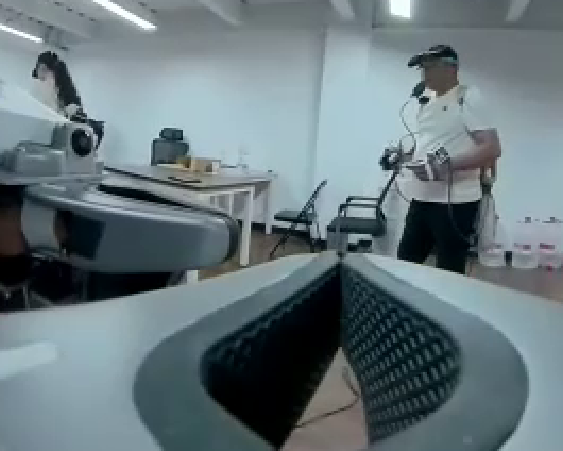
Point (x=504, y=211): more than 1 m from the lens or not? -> yes
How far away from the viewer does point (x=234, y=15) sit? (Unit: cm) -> 344.8 cm
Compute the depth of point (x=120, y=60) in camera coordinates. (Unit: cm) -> 447.2 cm
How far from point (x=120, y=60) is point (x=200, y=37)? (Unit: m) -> 1.591 m
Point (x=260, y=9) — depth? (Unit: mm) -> 3459 mm
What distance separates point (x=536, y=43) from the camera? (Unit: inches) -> 89.5 in
